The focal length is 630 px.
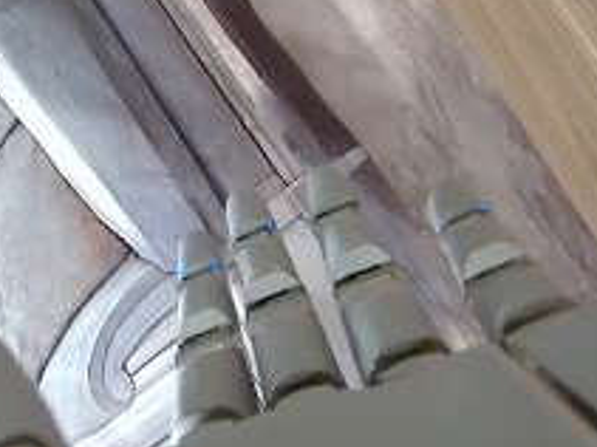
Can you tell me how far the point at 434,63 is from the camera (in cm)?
56.5

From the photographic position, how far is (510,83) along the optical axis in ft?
1.75

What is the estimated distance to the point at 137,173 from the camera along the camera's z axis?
0.54 m

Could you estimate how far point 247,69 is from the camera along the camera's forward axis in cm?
55.9

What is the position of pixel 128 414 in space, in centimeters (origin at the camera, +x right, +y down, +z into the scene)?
(-15.5, 15.8, 54.4)

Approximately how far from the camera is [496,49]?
20.42 inches

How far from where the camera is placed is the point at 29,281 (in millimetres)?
573

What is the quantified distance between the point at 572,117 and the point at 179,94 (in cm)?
30.3

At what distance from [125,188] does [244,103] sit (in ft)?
0.41

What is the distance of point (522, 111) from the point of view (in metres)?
0.54

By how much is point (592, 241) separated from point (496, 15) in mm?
188

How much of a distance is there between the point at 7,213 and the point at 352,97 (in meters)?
0.34

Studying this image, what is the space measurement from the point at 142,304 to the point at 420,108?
28.4 cm

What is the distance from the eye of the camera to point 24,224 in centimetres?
57.5

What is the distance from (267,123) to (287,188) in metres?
0.06

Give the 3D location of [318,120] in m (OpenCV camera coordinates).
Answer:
(0.013, -0.081, 0.552)

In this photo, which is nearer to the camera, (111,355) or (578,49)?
(578,49)

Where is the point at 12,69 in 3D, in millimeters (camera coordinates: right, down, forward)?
(-269, -133, 557)

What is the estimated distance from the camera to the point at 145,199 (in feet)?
1.77
